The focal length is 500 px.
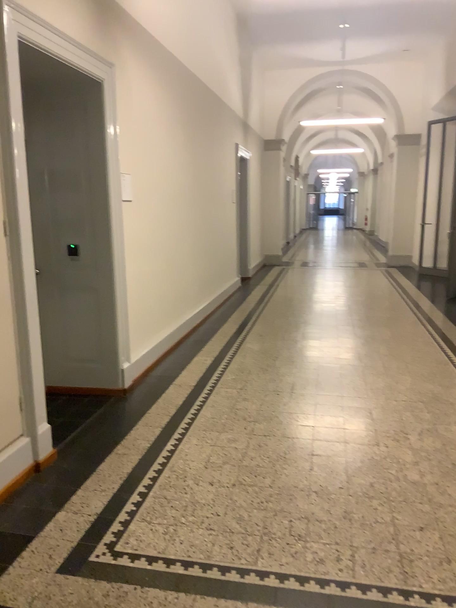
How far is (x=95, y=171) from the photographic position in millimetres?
3727

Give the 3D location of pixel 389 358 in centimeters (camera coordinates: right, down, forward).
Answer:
(156, 59, 483)

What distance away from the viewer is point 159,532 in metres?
2.32

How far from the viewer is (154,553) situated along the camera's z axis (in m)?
2.18

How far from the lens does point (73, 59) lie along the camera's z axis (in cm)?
310

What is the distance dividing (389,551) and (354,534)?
0.17 m

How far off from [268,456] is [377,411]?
107cm

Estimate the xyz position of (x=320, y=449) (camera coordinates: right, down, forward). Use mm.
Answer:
(576, 932, 3104)

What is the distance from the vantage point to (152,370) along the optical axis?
4594mm

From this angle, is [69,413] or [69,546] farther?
[69,413]

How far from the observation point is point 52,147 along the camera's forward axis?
3764 mm

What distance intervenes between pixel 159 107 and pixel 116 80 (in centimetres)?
99

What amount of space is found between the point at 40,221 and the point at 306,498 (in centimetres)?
278

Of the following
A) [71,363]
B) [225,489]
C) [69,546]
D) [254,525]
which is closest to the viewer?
[69,546]

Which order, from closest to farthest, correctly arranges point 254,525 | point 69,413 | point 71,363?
point 254,525 → point 69,413 → point 71,363

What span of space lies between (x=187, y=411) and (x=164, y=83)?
3.16m

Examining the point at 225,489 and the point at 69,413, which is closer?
the point at 225,489

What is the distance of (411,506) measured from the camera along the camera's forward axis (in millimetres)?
2514

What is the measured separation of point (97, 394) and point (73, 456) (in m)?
1.00

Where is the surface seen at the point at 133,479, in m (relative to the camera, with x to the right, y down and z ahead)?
(-0.51, 1.00, 2.75)

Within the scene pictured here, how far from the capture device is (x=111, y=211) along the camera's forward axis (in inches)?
149

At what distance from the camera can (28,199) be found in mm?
3850
